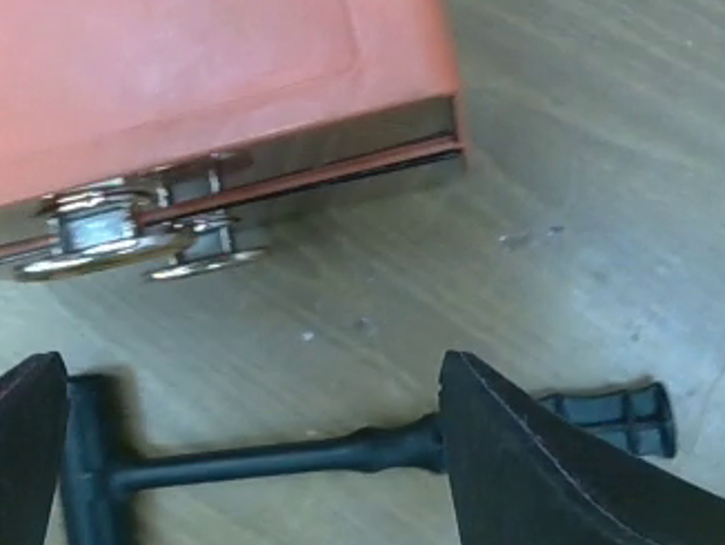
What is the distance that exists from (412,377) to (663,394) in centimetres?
7.7

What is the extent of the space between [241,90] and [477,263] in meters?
0.154

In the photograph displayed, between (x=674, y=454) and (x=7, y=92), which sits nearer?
(x=7, y=92)

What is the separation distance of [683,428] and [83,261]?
0.630ft

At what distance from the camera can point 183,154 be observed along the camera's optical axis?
0.150 m

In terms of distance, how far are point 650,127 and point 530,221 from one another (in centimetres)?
4.7

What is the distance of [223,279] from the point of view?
0.301 meters

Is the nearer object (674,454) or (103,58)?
(103,58)

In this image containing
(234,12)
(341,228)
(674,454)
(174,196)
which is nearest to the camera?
(234,12)

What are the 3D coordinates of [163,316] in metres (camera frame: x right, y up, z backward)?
(-0.071, -0.016, -0.305)

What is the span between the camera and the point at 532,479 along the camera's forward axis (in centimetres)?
9.5

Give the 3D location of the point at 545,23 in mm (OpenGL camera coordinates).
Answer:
(59, 80, -285)

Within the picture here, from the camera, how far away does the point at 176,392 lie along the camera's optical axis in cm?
30.5

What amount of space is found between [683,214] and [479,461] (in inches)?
7.33

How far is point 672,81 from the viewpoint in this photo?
0.921 ft

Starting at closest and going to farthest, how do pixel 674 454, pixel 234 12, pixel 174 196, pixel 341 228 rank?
pixel 234 12
pixel 174 196
pixel 674 454
pixel 341 228

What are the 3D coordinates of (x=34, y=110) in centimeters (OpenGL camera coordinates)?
(-6.1, 3.0, -15.6)

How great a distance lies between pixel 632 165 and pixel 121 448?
19.7cm

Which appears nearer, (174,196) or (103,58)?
(103,58)

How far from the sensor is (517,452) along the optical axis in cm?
10.1

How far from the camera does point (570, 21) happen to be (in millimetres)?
284

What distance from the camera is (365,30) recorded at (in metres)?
0.145

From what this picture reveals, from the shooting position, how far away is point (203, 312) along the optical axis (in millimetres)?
303
